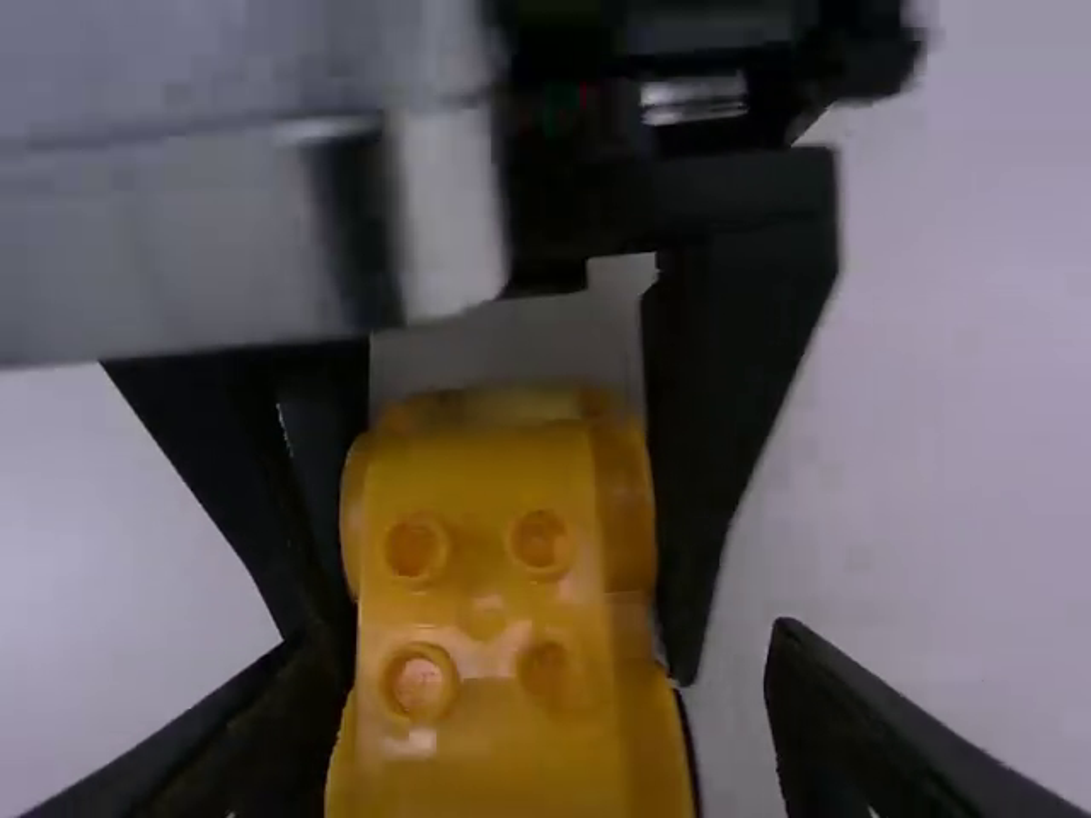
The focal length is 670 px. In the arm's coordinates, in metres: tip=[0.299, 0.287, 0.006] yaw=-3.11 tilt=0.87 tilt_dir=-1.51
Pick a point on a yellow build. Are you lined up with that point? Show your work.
Yellow build: at (493, 597)
Where the gripper would land, going straight down: (552, 661)
Offset right in the image ≈ -0.008 m
Offset up in the image ≈ 0.008 m
Image right, in the arm's axes = (cos(yaw), sin(yaw)) = (cos(-3.11), sin(-3.11)) = (-1.000, -0.032)
Image up, in the arm's axes = (-sin(yaw), cos(yaw)) = (0.032, -1.000)
Move = offset right × image right + offset up × image up = -0.008 × (-1.000, -0.032) + 0.008 × (0.032, -1.000) = (0.008, -0.008) m
Target = tip + move = (0.299, 0.287) + (0.008, -0.008) = (0.307, 0.279) m
Distance to move = √(0.008² + (-0.008)²) = 0.011 m
Lined up (within 0.02 m)? 0.011 < 0.02, so yes
